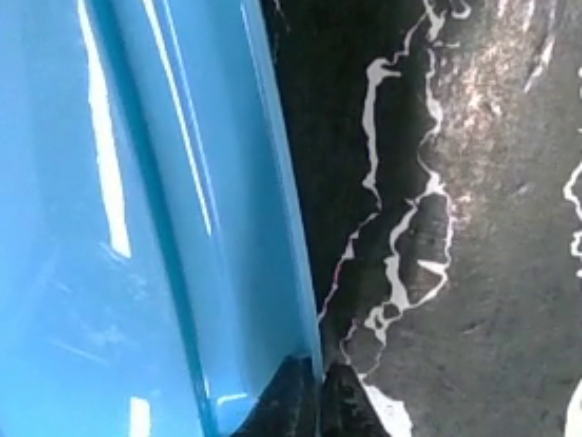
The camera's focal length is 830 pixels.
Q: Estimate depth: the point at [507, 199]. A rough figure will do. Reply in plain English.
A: The range from the camera to the point at [507, 199] is 0.14 m.
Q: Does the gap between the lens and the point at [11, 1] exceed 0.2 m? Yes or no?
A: No.
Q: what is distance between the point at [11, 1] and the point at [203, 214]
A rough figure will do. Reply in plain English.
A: From the point at [11, 1] to the point at [203, 214] it is 0.04 m.
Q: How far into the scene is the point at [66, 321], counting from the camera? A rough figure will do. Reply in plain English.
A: Relative to the camera, the point at [66, 321] sits at a depth of 0.15 m.
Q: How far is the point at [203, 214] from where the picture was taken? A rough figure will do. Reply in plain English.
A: In camera coordinates, the point at [203, 214] has a depth of 0.14 m.
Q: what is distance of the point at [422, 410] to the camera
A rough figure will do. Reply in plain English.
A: In this image, the depth of the point at [422, 410] is roughly 0.16 m.
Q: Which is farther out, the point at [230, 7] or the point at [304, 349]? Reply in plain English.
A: Comparing the point at [230, 7] with the point at [304, 349], the object at greater depth is the point at [304, 349].
